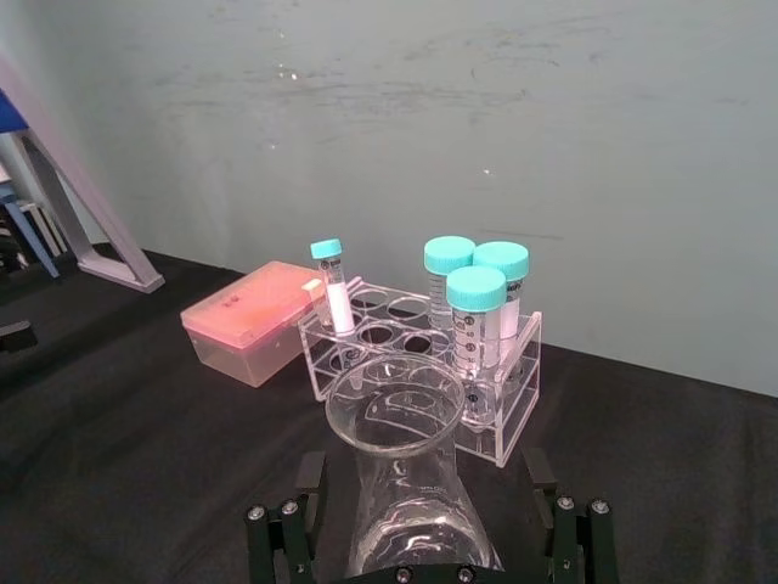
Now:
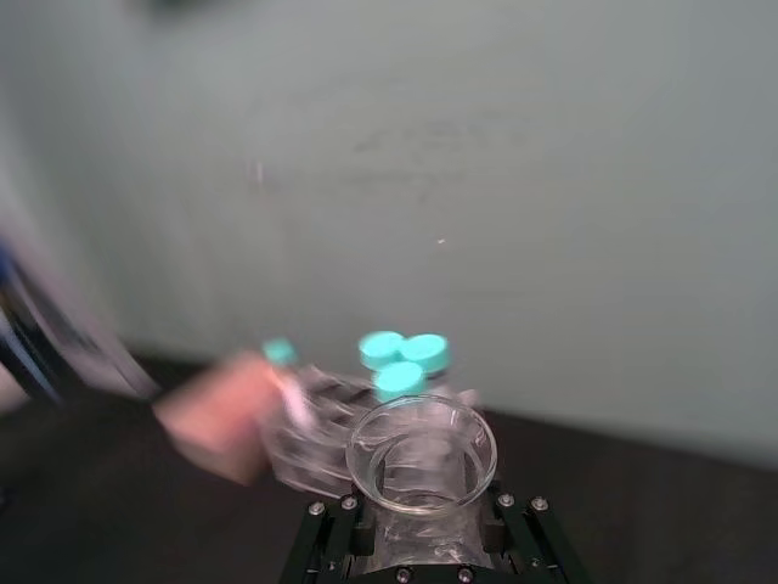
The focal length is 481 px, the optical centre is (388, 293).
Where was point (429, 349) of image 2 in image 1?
[512, 255]
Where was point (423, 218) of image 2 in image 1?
[473, 142]
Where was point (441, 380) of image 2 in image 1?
[516, 293]
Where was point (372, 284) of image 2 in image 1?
[402, 210]
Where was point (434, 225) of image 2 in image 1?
[484, 151]
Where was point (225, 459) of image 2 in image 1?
[241, 359]
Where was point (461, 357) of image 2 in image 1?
hidden
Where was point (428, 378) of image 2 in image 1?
[508, 288]
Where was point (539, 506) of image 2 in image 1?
on the gripper
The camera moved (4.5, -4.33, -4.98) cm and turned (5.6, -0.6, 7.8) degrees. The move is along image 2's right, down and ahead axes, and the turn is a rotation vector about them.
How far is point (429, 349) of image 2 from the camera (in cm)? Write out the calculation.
In image 1: (512, 255)
Lens distortion: small
With the camera's turn undone = (512, 255) rotated by (-5.6, 0.6, -7.8) degrees = (514, 285)
Shift in x = 514 - 429 = 85 px
Pixels from centre = 514 - 388 = 126 px
Depth = (focal length · move right - pixels from centre · move ahead) / shift = (481 · 4.5 - 126 · (-4.98)) / 85 = (2164.5 - (-627.48)) / 85 = 2791.98 / 85 = 32.8 cm
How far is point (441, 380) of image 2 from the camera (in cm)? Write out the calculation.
In image 1: (516, 293)
Lens distortion: small
With the camera's turn undone = (516, 293) rotated by (-5.6, 0.6, -7.8) degrees = (524, 322)
Shift in x = 524 - 441 = 83 px
Pixels from centre = 524 - 388 = 136 px
Depth = (focal length · move right - pixels from centre · move ahead) / shift = (481 · 4.5 - 136 · (-4.98)) / 83 = (2164.5 - (-677.28)) / 83 = 2841.78 / 83 = 34.2 cm
